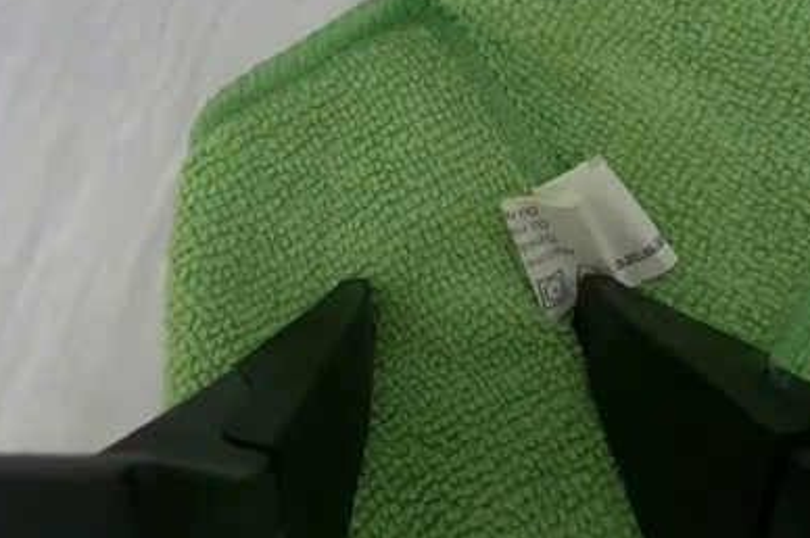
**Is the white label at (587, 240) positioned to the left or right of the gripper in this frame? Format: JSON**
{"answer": "right"}

